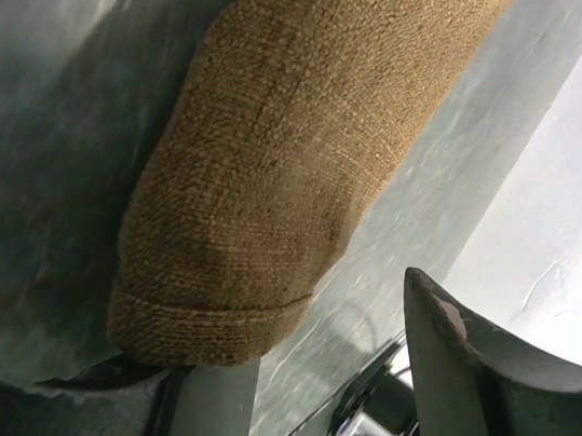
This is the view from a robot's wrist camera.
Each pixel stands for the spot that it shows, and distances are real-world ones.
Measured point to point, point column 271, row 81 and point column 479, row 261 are 31.1 inches apart.
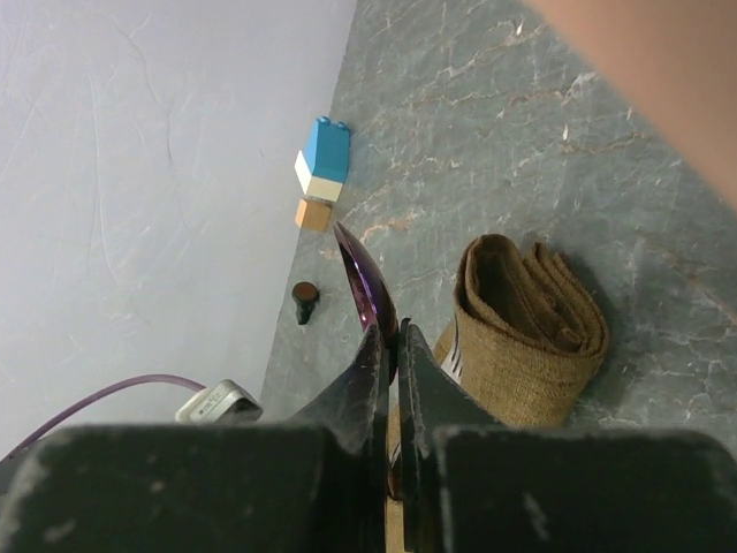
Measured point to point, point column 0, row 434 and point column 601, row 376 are 26.9 inches apart.
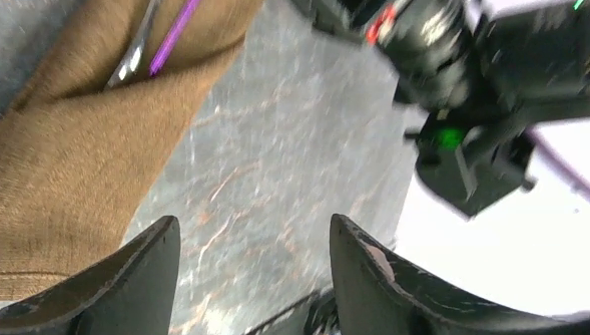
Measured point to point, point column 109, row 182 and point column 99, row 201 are 0.4 inches apart.
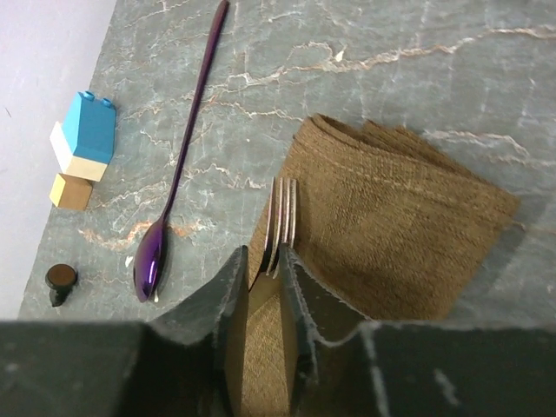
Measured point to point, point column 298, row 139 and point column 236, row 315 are 3.3 inches apart.
